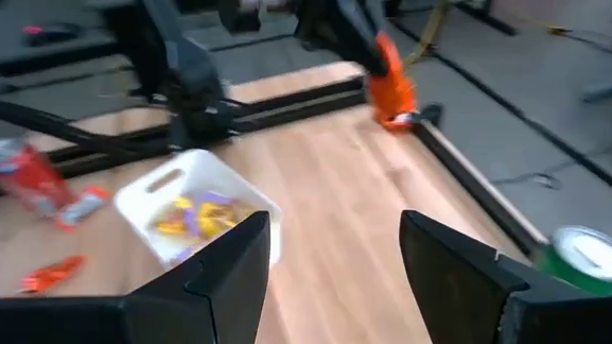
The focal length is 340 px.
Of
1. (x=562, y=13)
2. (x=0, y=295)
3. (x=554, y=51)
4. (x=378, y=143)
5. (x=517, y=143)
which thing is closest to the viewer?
(x=0, y=295)

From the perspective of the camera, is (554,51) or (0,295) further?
(554,51)

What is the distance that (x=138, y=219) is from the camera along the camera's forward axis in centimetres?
47.1

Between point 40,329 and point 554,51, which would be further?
point 554,51

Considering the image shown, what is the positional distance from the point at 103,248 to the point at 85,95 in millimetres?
2426

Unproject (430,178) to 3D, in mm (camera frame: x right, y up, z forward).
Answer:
(200, -11, 552)

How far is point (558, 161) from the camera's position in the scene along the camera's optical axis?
174.9cm

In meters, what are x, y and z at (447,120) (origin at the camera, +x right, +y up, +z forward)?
(0.841, 0.307, 2.034)

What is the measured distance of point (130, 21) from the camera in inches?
34.29

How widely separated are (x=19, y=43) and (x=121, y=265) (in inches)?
30.15

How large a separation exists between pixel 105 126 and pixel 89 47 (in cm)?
32.0

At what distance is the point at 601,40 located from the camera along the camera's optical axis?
2585 mm

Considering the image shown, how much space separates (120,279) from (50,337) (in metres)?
0.490

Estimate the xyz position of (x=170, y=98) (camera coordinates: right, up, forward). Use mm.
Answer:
(-223, 121, 563)

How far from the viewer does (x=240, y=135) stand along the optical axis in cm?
65.7

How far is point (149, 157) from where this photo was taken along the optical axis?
2.041 ft

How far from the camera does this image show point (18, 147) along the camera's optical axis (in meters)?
0.474

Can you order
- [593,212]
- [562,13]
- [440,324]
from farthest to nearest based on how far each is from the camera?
[562,13] > [593,212] > [440,324]

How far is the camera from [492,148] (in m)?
1.848

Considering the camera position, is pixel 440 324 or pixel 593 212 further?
pixel 593 212

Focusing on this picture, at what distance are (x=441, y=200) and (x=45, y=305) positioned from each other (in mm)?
537

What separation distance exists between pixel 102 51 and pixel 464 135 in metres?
1.772

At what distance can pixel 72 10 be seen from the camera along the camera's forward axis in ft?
3.275
